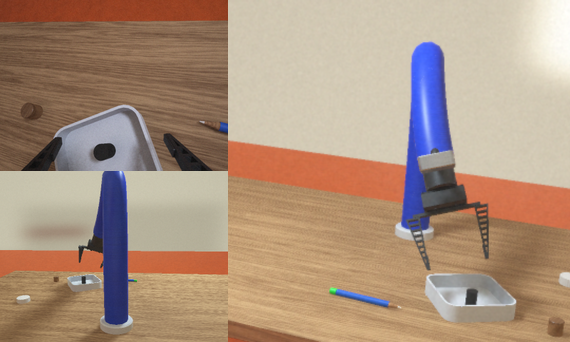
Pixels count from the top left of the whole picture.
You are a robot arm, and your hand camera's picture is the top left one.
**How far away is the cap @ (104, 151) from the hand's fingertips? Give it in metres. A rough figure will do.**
0.06 m in a straight line.

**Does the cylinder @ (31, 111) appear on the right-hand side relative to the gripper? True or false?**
False

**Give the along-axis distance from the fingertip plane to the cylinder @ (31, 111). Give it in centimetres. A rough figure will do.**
Estimated 11 cm.

